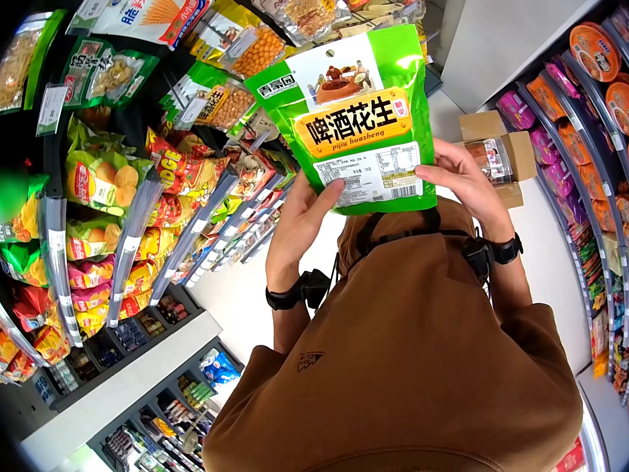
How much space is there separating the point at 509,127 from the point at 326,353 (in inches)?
58.78

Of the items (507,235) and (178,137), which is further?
(178,137)

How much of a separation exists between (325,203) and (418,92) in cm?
15.8

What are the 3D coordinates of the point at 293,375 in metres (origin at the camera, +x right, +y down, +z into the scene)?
(-0.025, 0.152, 0.233)

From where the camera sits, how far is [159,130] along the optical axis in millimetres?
608

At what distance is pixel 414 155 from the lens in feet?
0.782

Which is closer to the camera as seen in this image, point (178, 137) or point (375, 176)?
point (375, 176)

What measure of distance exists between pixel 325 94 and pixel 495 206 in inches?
9.41

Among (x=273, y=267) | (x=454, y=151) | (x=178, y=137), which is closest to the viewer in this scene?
(x=454, y=151)

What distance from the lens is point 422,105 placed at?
0.198 meters

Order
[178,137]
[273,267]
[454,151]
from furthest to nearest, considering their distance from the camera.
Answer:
[178,137]
[273,267]
[454,151]

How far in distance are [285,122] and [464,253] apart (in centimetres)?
28.6

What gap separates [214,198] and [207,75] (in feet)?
1.252

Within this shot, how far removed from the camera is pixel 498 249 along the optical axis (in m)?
0.273

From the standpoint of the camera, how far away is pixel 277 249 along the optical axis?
299 mm

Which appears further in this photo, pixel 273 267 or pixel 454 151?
pixel 273 267

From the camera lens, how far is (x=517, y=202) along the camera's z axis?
78.8 cm

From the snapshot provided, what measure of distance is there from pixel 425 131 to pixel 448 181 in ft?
0.199

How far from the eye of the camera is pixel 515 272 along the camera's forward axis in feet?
0.911

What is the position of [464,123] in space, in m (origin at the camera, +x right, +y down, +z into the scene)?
(0.669, -0.514, 0.860)

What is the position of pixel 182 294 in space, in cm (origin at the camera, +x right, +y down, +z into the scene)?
(-130.5, 56.9, 208.9)

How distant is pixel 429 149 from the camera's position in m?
0.240

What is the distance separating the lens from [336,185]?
280 millimetres
